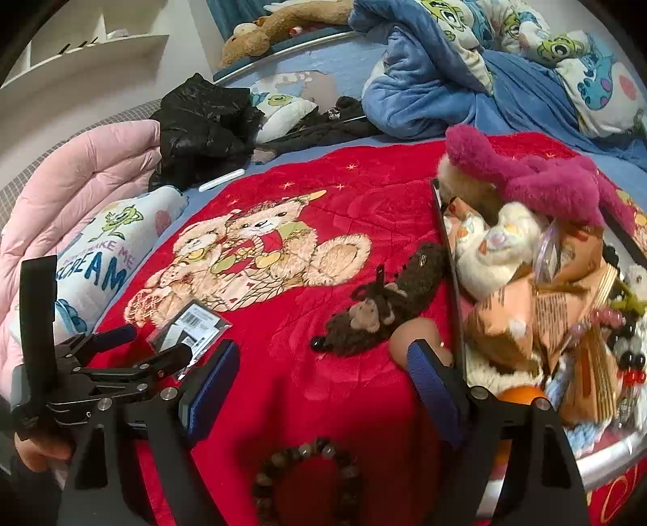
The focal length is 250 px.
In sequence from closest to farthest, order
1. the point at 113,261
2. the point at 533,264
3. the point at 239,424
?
the point at 533,264 → the point at 239,424 → the point at 113,261

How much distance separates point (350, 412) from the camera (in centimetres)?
13.3

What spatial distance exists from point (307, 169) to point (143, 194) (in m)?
0.519

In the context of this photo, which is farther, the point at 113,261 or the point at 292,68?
the point at 292,68

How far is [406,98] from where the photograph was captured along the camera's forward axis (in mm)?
518

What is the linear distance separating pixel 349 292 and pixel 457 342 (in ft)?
0.363

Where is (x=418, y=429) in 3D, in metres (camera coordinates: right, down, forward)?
(0.054, 0.087, 0.112)

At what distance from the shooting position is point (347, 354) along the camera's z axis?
0.540 feet

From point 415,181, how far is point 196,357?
0.375 metres

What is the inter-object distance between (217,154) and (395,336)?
0.821 metres

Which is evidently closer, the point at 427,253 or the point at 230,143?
the point at 427,253

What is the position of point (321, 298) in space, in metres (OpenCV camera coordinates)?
(0.000, 0.021, 0.216)

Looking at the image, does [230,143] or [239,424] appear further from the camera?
[230,143]

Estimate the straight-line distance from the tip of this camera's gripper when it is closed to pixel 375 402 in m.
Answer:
0.052

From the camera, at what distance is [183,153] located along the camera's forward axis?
651 millimetres

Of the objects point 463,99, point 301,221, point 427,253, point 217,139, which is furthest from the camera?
point 217,139

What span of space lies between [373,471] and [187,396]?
0.334 ft

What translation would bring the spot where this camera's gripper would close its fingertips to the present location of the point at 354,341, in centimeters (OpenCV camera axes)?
(2.0, 0.7, 2.8)

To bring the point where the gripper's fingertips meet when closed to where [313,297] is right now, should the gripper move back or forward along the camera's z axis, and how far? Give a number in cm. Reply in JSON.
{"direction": "forward", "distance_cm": 8.9}

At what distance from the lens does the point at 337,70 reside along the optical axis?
0.850 m

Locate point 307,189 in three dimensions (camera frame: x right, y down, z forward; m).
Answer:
(-0.026, -0.156, 0.442)

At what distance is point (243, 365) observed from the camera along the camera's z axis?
0.583ft

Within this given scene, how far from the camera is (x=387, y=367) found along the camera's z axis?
151 millimetres

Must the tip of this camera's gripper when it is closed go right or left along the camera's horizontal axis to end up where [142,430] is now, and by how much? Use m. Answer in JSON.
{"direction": "left", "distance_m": 0.061}

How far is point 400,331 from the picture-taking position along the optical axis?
141mm

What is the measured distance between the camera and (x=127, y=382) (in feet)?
0.361

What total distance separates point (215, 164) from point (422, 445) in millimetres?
913
